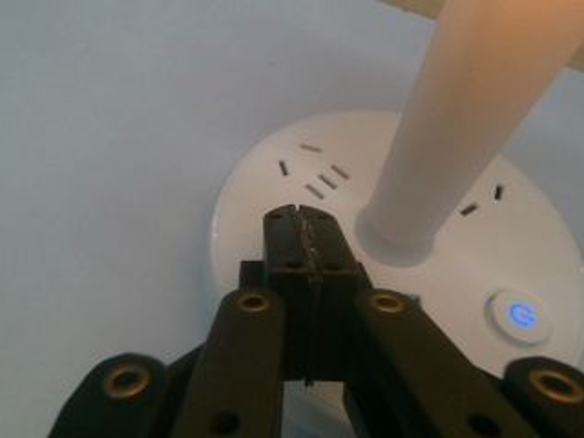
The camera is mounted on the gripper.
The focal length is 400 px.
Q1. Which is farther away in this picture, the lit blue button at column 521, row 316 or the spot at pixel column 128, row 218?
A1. The spot at pixel column 128, row 218 is further.

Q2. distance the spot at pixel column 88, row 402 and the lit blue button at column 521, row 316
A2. I get 0.11 meters.

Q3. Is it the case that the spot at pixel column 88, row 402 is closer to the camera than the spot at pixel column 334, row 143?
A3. yep

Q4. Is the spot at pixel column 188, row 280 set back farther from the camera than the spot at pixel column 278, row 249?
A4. yep

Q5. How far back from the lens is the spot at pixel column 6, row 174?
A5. It's about 0.16 meters away.

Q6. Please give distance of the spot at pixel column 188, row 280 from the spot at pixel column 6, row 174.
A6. Close to 0.10 meters.

